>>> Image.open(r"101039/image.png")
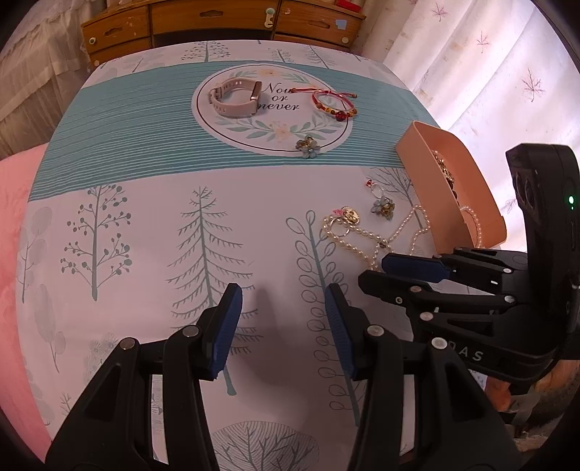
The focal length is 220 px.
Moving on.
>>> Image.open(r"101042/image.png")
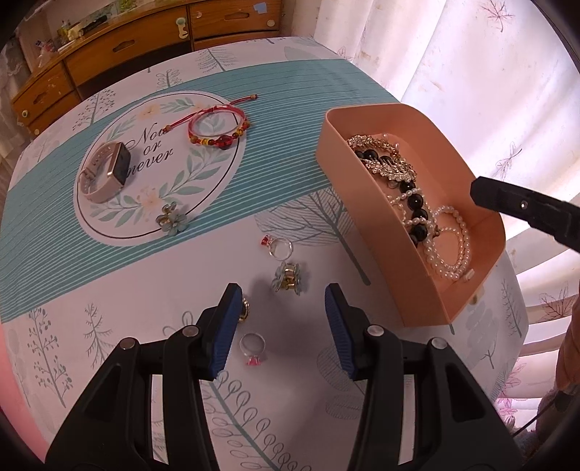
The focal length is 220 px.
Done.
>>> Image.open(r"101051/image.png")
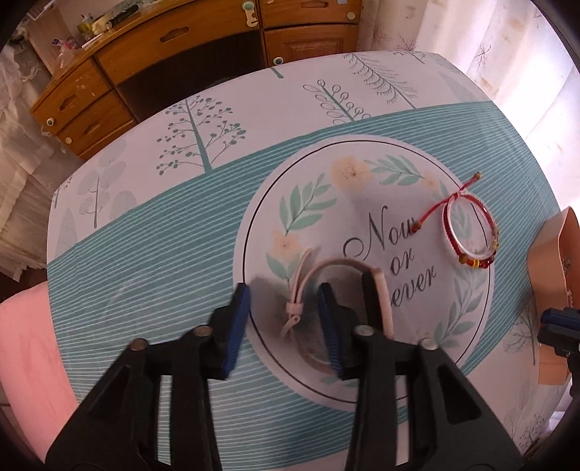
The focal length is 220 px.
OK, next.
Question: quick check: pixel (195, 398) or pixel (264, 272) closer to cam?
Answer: Pixel (195, 398)

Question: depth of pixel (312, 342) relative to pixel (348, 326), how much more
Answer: Roughly 0.037 meters

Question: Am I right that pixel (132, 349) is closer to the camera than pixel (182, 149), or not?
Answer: Yes

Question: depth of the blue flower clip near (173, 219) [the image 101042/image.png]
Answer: Roughly 0.148 meters

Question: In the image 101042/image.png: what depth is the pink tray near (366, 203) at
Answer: Roughly 0.149 meters

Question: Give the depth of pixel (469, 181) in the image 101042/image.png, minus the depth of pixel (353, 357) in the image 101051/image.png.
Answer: 0.093 meters

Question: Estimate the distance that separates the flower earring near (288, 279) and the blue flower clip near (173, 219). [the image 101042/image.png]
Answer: Roughly 0.092 meters

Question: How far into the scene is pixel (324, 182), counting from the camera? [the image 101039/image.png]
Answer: Roughly 0.206 meters

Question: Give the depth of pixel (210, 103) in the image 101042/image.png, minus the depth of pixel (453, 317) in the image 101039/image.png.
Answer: 0.145 meters

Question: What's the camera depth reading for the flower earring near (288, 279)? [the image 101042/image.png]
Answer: Roughly 0.142 meters

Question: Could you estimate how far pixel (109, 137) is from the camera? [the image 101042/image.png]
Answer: Roughly 0.193 meters

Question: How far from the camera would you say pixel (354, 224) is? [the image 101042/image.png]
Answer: Roughly 0.173 meters

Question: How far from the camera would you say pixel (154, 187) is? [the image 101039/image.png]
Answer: Roughly 0.171 meters

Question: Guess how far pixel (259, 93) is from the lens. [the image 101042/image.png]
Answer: Roughly 0.233 meters

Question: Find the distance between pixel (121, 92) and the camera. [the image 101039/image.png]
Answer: Roughly 0.214 meters

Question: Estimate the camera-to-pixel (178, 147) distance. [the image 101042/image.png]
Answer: Roughly 0.190 meters

